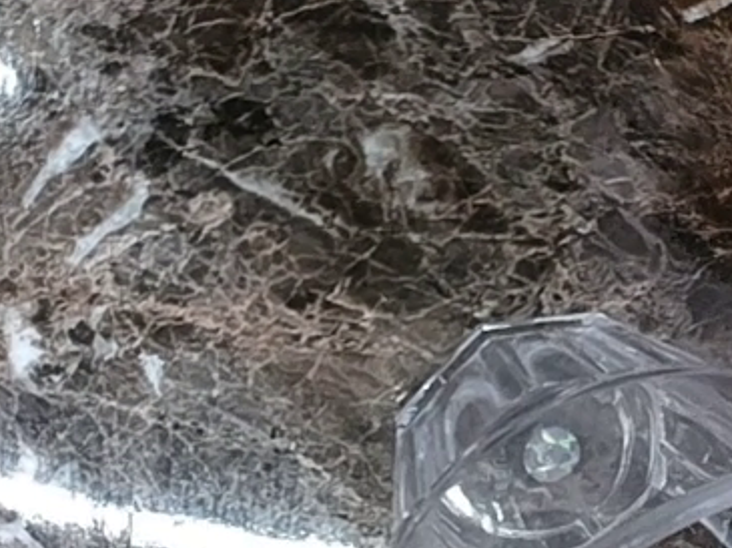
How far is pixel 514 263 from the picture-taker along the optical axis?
138 millimetres

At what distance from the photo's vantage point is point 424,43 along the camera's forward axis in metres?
0.128

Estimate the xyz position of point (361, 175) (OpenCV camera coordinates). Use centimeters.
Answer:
(-0.1, -1.9, 13.3)

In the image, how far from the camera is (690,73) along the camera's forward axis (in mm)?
130

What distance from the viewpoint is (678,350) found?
143 millimetres

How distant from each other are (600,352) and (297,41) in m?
0.085

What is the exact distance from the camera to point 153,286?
0.136 meters

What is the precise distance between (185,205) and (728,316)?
0.121 metres

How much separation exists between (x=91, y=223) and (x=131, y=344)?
0.086 feet

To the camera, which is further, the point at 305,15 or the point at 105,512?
the point at 105,512

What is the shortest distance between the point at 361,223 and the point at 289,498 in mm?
63

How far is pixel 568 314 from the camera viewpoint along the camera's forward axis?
0.140 metres

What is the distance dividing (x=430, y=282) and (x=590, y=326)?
36 mm

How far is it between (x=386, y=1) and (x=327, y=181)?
37 mm

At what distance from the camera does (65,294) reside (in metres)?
0.136

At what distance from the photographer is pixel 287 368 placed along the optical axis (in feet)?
0.461

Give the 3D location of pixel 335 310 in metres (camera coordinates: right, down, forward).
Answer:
(-0.006, 0.007, 0.138)

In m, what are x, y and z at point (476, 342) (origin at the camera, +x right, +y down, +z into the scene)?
(0.023, 0.014, 0.141)

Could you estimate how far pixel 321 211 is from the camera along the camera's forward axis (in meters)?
0.134
